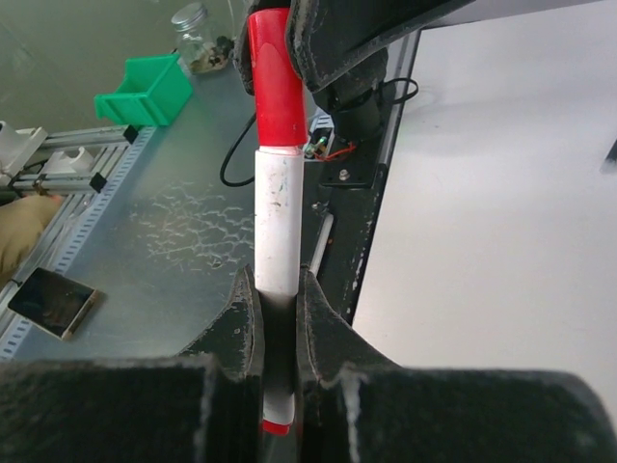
> Depth to point (111,98), please. Answer in metres. Roughly is fine. Tell me briefly.
Point (111,98) appears at a camera distance of 0.75 m.
> Can you estimate how far point (519,179) is from point (100,138), in metres? Roughly is fine. Tell me briefly.
The 3D distance between point (100,138) and point (519,179) comes to 0.74 m.
> does the camera sit more than 0.3 m from point (592,265)
Write 1 for yes and 0 for no.
1
> Please identify which of point (201,182) and point (469,301) is nearest the camera. Answer in a sentence.
When point (201,182) and point (469,301) are compared by distance to the camera, the closer is point (469,301).
